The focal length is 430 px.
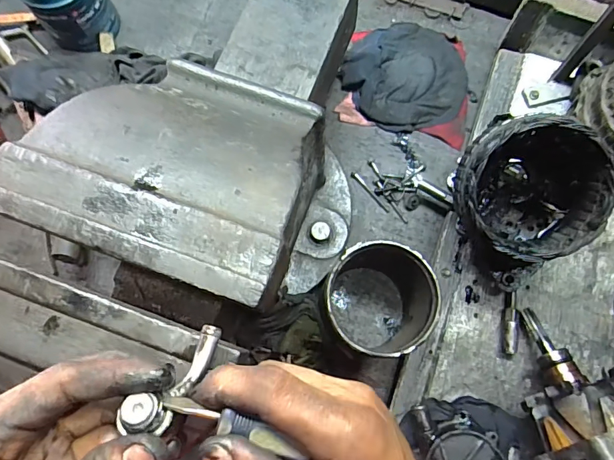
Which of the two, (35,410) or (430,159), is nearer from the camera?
(35,410)

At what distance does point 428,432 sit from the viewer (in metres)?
0.425

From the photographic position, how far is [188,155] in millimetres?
302

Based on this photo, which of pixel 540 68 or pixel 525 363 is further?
pixel 540 68

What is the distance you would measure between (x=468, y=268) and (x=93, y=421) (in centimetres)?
41.1

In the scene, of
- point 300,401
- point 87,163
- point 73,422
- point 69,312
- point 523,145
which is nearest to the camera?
point 300,401

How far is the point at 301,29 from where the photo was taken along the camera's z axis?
447mm

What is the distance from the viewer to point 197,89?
1.281ft

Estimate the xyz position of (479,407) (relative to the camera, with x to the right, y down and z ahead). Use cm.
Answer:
(18.6, 19.1, 44.8)

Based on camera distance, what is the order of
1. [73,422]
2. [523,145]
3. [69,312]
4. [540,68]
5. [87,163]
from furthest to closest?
[540,68], [523,145], [87,163], [69,312], [73,422]

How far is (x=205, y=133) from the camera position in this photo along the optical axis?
0.318 m

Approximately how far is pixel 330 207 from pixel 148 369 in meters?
0.342

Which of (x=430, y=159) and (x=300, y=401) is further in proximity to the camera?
(x=430, y=159)

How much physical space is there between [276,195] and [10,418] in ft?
0.589

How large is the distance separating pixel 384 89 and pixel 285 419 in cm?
49.4

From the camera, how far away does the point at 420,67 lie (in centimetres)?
60.1

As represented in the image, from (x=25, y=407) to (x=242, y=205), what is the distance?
154 millimetres

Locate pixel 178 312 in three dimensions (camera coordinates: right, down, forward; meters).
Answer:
(-0.110, 0.072, 0.376)

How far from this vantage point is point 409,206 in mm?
550

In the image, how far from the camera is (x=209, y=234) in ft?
0.883

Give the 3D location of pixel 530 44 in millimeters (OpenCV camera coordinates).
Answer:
(292, -241, 560)

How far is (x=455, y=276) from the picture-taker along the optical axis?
1.643ft

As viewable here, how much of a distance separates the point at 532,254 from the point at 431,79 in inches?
12.37
